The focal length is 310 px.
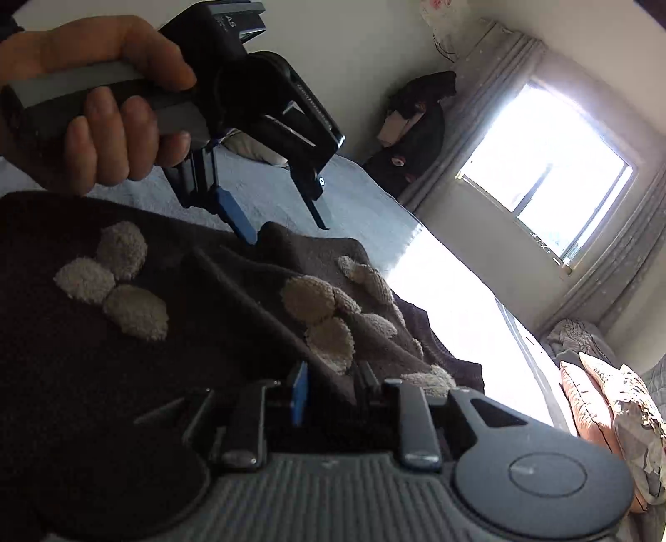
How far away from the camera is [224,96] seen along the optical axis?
15.5 cm

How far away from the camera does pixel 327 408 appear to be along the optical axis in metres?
0.136

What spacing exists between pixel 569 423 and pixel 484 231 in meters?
1.969

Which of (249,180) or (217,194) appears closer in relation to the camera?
(217,194)

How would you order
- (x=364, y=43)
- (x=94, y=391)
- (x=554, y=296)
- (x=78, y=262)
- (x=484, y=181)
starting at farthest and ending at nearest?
(x=484, y=181), (x=554, y=296), (x=364, y=43), (x=78, y=262), (x=94, y=391)

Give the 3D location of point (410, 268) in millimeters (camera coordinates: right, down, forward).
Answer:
(170, -53, 662)

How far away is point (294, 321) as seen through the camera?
8.62 inches

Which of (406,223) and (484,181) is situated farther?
(484,181)

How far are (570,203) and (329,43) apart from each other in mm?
2238

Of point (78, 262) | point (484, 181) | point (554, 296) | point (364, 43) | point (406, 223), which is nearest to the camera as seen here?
point (78, 262)

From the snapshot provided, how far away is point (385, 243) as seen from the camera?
0.713 metres

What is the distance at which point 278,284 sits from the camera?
0.749 ft

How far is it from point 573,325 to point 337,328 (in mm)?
2254

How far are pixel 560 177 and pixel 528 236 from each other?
0.664 metres

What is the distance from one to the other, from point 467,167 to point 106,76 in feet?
8.969

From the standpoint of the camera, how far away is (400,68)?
1987 millimetres

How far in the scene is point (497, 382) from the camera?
1.529ft

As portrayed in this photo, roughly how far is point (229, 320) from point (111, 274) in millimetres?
83

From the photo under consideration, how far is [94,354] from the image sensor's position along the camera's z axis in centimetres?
11.5

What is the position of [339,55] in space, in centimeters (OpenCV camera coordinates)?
(4.7, -156.4, 160.8)

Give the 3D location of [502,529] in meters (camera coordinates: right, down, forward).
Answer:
(0.028, 0.039, 0.034)

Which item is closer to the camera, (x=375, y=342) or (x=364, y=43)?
(x=375, y=342)

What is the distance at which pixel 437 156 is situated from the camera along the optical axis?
90.28 inches
